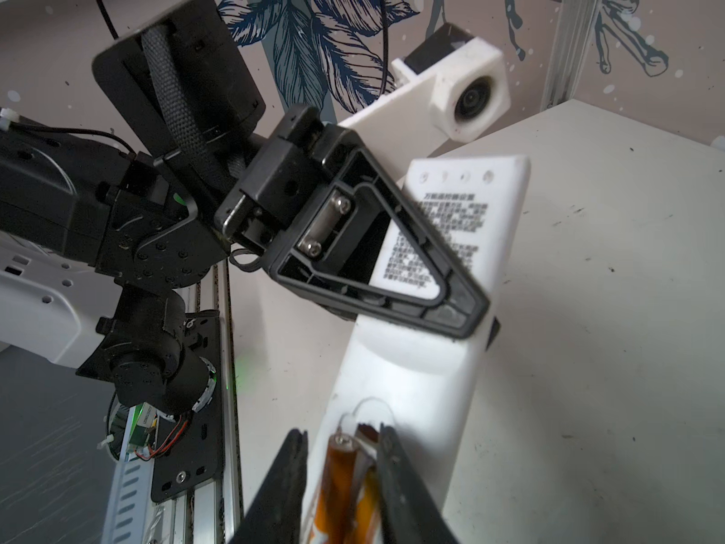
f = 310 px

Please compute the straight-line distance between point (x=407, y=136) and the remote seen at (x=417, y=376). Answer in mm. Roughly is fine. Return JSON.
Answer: {"result_mm": 113}
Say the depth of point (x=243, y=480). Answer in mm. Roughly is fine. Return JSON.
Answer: {"result_mm": 290}
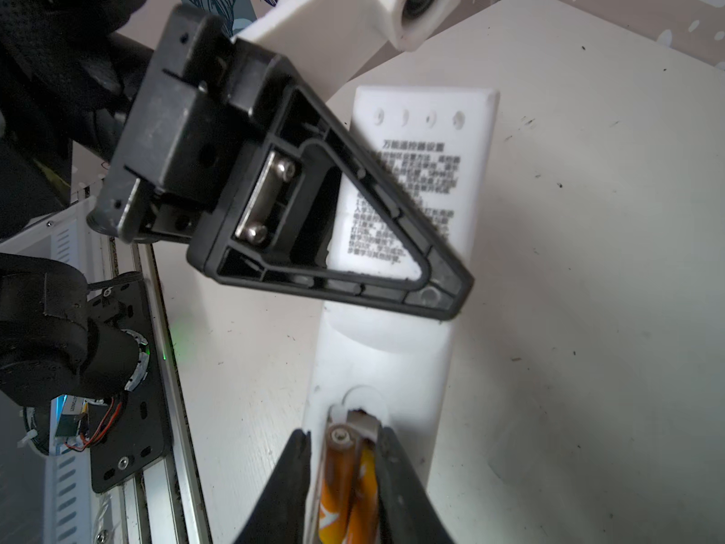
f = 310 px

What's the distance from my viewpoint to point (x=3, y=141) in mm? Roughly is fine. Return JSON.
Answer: {"result_mm": 98}
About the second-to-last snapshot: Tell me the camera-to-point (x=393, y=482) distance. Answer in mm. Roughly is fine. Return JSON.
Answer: {"result_mm": 72}
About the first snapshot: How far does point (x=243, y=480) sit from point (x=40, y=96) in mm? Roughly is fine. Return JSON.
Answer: {"result_mm": 538}
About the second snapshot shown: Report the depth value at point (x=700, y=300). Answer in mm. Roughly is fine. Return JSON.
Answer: {"result_mm": 280}
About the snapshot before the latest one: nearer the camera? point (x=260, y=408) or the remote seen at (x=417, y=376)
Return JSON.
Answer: {"result": "remote seen at (x=417, y=376)"}
